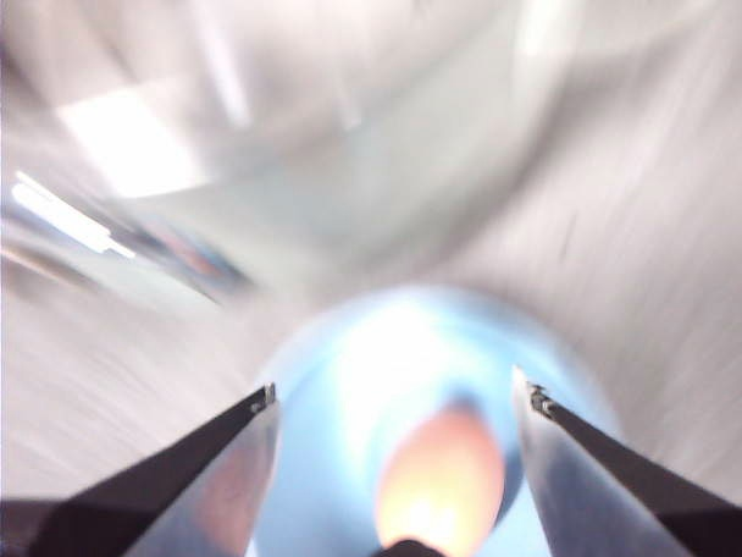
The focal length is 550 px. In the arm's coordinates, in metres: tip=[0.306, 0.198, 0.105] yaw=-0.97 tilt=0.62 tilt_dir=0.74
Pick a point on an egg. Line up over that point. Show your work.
Egg: at (439, 483)
Where the gripper would land: (414, 406)
Error right in the picture ≈ 0.009 m
Error up in the picture ≈ -0.024 m
Picture right, in the arm's axes = (cos(yaw), sin(yaw)) = (cos(-0.97), sin(-0.97)) = (0.565, -0.825)
Picture up, in the arm's axes = (-sin(yaw), cos(yaw)) = (0.825, 0.565)
Move = error right × picture right + error up × picture up = 0.009 × (0.565, -0.825) + (-0.024) × (0.825, 0.565) = (-0.015, -0.021) m
Goal = tip + move = (0.306, 0.198) + (-0.015, -0.021) = (0.291, 0.177) m
Length of the move = √((-0.015)² + (-0.021)²) = 0.026 m
Lined up already (within 0.02 m)? 0.026 ≥ 0.02, so no
